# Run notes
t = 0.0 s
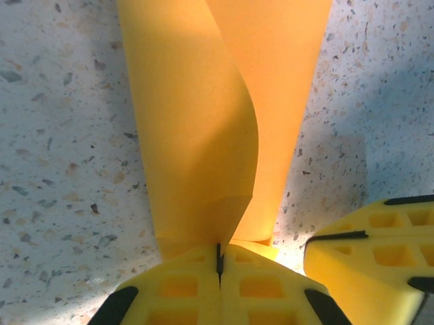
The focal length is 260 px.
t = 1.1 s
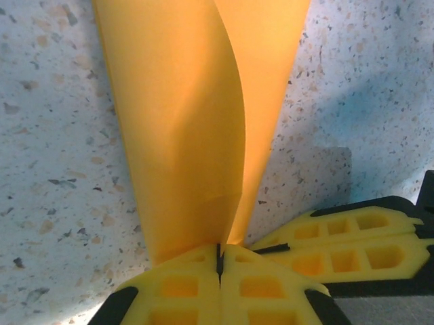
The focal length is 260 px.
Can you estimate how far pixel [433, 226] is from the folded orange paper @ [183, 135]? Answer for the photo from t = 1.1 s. Around 8.8 cm
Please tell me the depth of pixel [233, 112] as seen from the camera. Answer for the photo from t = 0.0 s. Around 8.0 cm
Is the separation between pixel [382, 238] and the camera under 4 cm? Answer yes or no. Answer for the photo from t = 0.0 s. No
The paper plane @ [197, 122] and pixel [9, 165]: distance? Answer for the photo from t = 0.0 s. Around 5.3 cm
